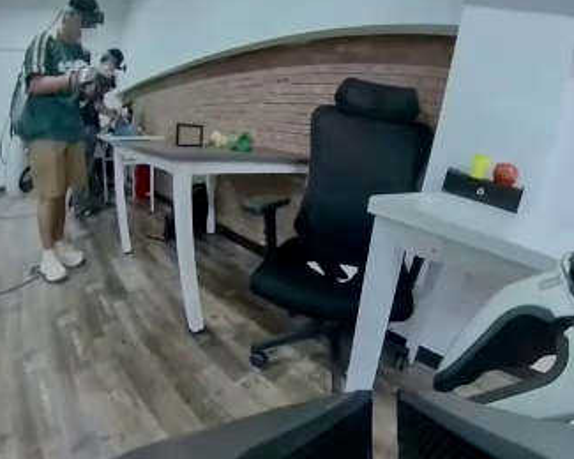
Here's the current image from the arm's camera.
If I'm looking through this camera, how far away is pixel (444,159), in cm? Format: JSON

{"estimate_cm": 85.4}

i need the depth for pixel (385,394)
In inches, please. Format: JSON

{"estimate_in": 34.1}

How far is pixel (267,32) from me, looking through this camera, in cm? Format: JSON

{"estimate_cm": 156.1}

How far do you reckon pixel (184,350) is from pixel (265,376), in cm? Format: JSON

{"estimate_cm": 38.2}

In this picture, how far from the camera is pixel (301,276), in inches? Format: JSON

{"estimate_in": 33.4}

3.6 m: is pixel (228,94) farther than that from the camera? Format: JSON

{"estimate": false}

